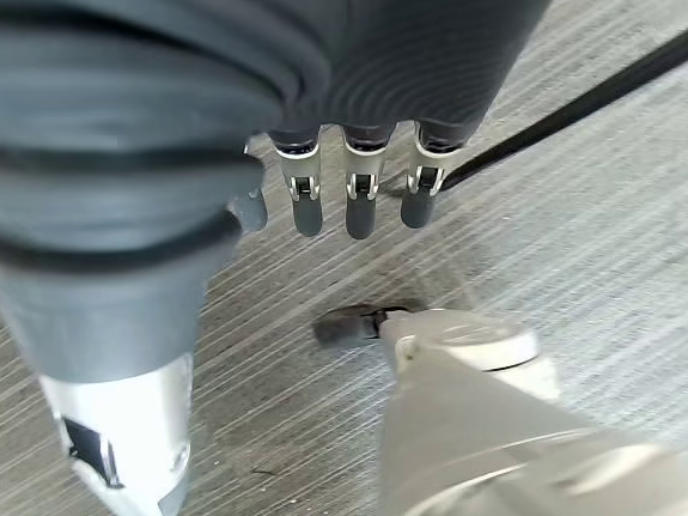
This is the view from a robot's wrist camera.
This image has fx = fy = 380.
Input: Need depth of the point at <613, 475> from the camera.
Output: 5.4 in.
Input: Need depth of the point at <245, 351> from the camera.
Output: 23.7 in.
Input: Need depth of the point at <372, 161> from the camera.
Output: 7.6 in.
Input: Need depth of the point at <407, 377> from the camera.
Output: 11.0 in.
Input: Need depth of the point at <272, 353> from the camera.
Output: 23.7 in.
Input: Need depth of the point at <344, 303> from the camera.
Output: 23.9 in.
